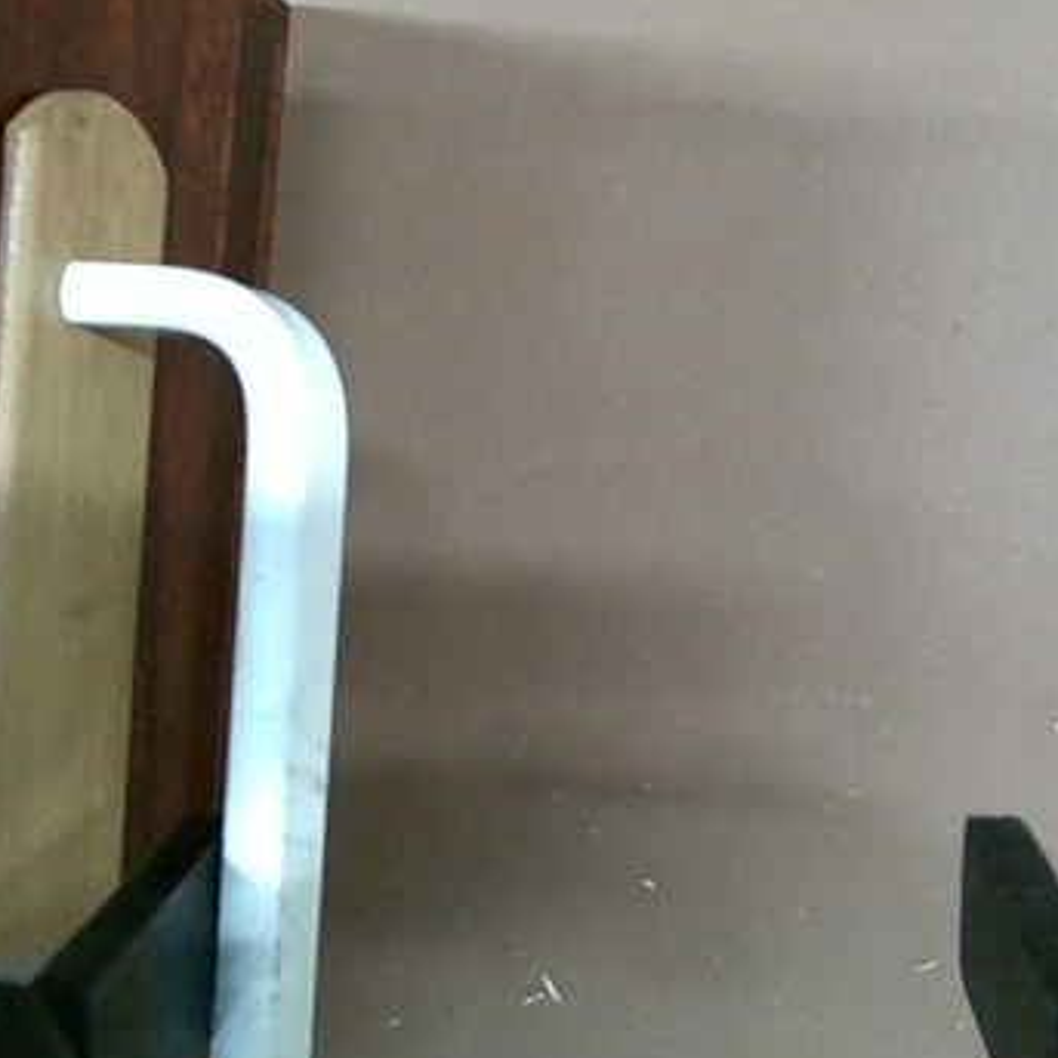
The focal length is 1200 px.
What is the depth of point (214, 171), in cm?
18.7
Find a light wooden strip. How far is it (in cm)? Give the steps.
Pixel: (69, 396)
Endpoints: (29, 950), (90, 95)
Apparent span = sqrt((90 - 29)**2 + (950 - 95)**2) = 857 px
Actual span ~ 10.7 cm
Distance = focal length * actual span / apparent span = 1200 * 10.7 / 857 = 15.0 cm
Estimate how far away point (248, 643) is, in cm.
13.4
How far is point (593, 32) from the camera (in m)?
0.288
